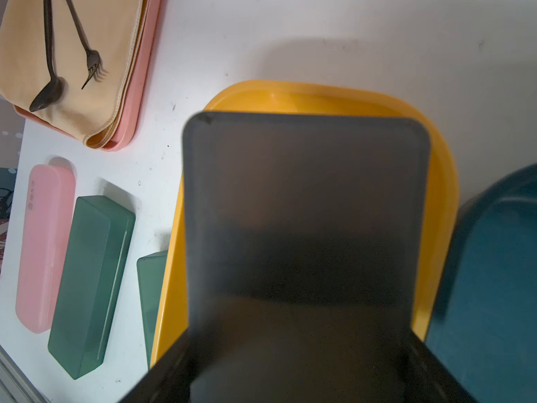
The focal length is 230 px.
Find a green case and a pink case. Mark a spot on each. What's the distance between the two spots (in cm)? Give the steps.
Green case: pixel (103, 223), depth ≈ 25.5 cm
Pink case: pixel (49, 204), depth ≈ 30.5 cm
Gap in the image plane ≈ 11.3 cm
Depth gap = 30.5 - 25.5 = 5.0 cm
Distance = √(gap in the image plane² + depth gap²) = √(11.3² + 5.0²) = 12.4 cm
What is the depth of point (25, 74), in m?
0.32
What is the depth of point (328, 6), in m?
0.19
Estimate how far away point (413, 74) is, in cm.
16.9
